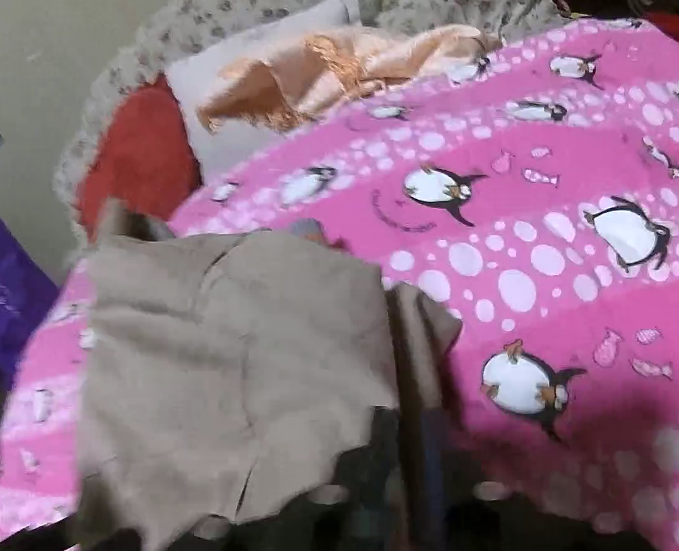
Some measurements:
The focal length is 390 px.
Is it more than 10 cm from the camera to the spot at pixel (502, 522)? No.
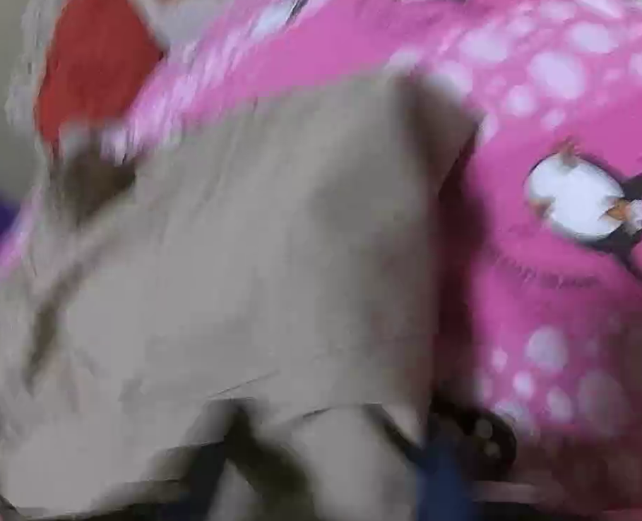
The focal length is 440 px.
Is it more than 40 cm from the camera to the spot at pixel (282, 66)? No.
